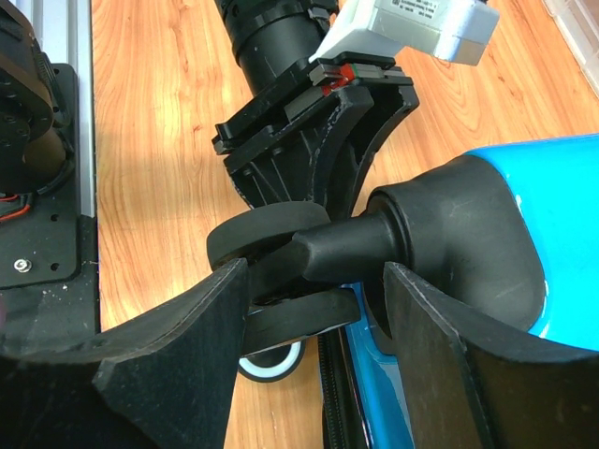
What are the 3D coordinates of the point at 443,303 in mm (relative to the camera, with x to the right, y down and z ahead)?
(36, 20, 98)

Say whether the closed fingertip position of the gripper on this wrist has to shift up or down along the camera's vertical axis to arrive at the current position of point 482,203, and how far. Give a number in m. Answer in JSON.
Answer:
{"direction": "up", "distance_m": 0.025}

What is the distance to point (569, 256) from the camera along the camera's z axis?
0.456 feet

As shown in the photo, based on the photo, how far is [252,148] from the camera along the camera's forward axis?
22.6 cm

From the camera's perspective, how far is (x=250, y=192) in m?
0.250

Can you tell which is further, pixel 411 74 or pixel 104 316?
pixel 411 74

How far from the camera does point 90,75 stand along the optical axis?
381 millimetres

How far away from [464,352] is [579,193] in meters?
0.114

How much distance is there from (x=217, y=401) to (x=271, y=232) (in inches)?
2.60

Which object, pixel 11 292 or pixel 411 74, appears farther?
pixel 411 74

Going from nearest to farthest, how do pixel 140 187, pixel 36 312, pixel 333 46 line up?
pixel 333 46 < pixel 36 312 < pixel 140 187

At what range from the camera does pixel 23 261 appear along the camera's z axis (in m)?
0.309

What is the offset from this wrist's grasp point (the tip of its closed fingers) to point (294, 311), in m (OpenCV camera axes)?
(-0.005, 0.016, 0.001)

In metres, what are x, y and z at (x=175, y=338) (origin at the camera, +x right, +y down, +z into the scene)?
(-0.024, 0.022, 0.080)

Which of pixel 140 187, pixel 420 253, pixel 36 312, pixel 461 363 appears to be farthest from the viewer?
pixel 140 187

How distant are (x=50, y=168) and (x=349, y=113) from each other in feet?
0.800

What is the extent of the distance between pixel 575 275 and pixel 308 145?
0.130 metres

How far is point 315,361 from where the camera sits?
0.322m

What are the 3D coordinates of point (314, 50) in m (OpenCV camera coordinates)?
(0.008, -0.093, 0.212)

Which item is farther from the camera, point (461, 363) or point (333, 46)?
point (333, 46)

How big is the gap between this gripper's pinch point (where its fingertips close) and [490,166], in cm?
8.2

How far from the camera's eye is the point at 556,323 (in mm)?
132

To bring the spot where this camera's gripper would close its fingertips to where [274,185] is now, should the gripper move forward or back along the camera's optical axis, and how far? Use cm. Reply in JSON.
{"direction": "forward", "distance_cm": 8.2}

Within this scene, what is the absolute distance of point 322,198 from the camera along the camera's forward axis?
0.723ft

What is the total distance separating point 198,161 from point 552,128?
39.1 cm

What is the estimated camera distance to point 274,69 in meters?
0.213

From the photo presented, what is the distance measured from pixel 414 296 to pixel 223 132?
162 mm
